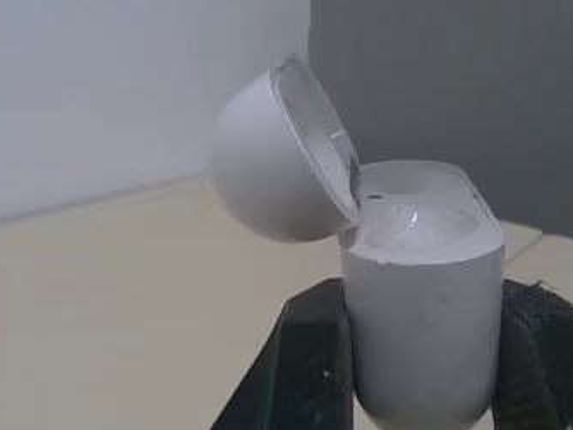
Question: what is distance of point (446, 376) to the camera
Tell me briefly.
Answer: The camera is 7.8 cm from point (446, 376).

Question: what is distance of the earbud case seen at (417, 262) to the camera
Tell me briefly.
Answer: The camera is 7.4 cm from the earbud case seen at (417, 262).

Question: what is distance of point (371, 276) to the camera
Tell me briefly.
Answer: The camera is 7.7 cm from point (371, 276).

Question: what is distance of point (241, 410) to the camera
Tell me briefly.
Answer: The camera is 6.7 cm from point (241, 410).

